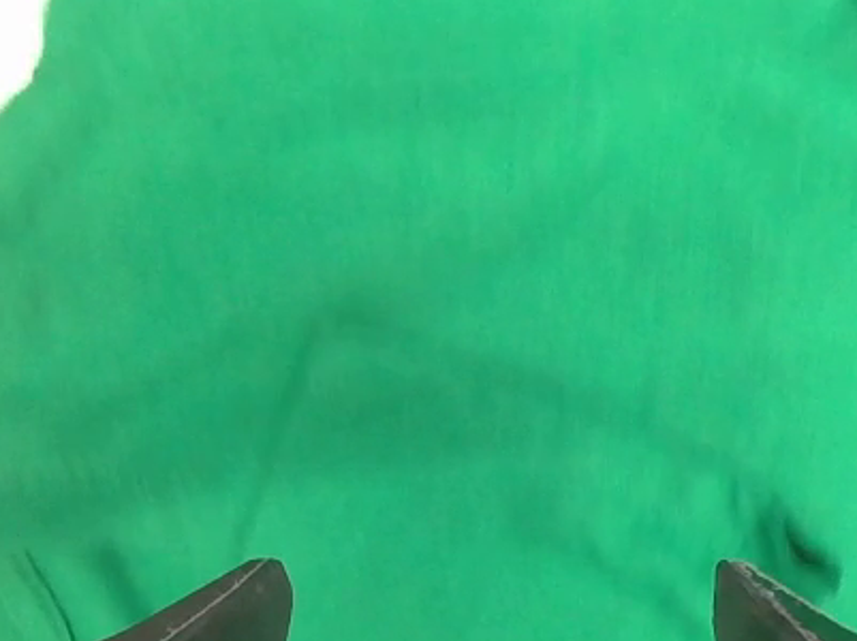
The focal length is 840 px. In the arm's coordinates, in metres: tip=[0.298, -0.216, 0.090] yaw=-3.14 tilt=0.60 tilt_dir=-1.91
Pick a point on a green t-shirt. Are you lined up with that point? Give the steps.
Green t-shirt: pixel (509, 274)
Going straight down, the gripper lands at: (443, 451)
Error right in the picture ≈ 0.018 m
Error up in the picture ≈ 0.046 m
Picture right, in the arm's axes = (cos(yaw), sin(yaw)) = (cos(-3.14), sin(-3.14)) = (-1.000, -0.002)
Picture up, in the arm's axes = (-sin(yaw), cos(yaw)) = (0.002, -1.000)
Move = error right × picture right + error up × picture up = 0.018 × (-1.000, -0.002) + 0.046 × (0.002, -1.000) = (-0.018, -0.046) m
Goal = tip + move = (0.298, -0.216) + (-0.018, -0.046) = (0.280, -0.262) m
Length of the move = √((-0.018)² + (-0.046)²) = 0.049 m
Lined up (within 0.02 m)? 0.049 ≥ 0.02, so no
